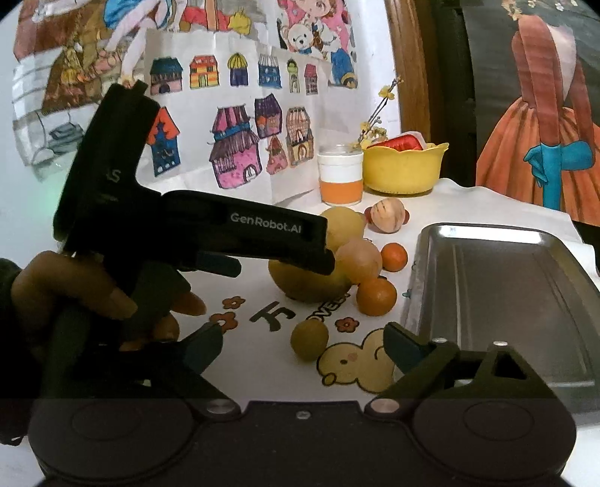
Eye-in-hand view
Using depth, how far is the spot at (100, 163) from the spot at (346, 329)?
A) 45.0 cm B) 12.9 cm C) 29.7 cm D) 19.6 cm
D
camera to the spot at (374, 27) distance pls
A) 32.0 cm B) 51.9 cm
B
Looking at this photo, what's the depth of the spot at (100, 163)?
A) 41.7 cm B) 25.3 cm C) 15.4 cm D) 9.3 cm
D
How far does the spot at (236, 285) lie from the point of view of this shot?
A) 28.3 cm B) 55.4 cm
A
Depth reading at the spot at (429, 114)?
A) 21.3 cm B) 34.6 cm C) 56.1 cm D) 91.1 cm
C
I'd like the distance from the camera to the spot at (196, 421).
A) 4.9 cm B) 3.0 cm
A
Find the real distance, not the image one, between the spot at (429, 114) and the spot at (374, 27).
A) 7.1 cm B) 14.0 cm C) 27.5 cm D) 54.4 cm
C
